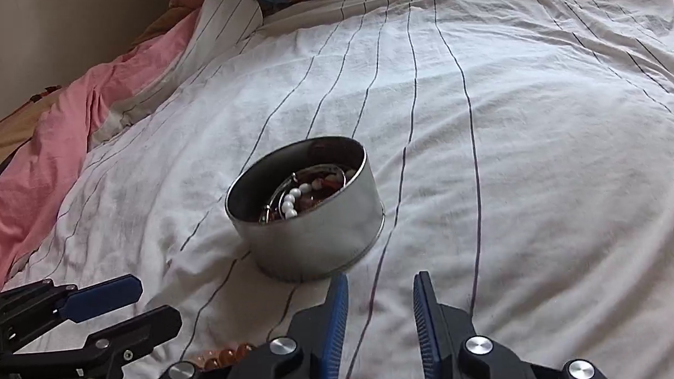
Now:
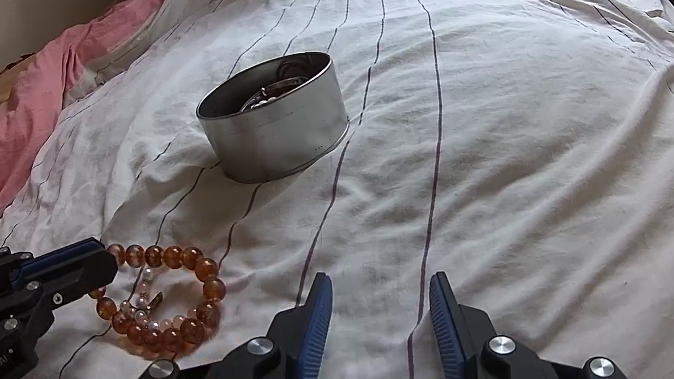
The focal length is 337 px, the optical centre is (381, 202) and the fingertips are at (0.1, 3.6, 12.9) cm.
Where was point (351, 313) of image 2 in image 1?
out of view
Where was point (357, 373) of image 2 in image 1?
out of view
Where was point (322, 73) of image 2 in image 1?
[356, 175]
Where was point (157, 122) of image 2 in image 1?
[185, 194]
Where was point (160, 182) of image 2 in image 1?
[191, 274]
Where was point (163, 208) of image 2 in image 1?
[196, 301]
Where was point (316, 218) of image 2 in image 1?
[353, 334]
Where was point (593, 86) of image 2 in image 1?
[634, 171]
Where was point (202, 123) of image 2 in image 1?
[232, 221]
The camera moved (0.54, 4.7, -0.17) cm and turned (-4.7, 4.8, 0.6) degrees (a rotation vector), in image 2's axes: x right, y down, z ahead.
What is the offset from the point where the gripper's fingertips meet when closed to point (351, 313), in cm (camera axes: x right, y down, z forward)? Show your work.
In image 1: out of view, so can't triangulate
Depth by eye ≈ 13.4 cm
Right of the camera ≈ -1.2 cm
Down from the camera ≈ 4.6 cm
From the fingertips = (right, down, depth) - fingertips = (-1.2, 4.6, 13.4) - (0.1, 3.6, 12.9) = (-1.3, 1.0, 0.5) cm
If I closed now, would that point be between the fingertips? maybe
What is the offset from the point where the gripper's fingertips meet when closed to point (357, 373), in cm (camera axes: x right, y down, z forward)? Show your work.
In image 1: out of view, so can't triangulate
Depth by eye ≈ 11.3 cm
Right of the camera ≈ -0.9 cm
Down from the camera ≈ 6.3 cm
From the fingertips = (right, down, depth) - fingertips = (-0.9, 6.3, 11.3) - (0.1, 3.6, 12.9) = (-1.0, 2.7, -1.6) cm
If I closed now, would that point be between the fingertips? no
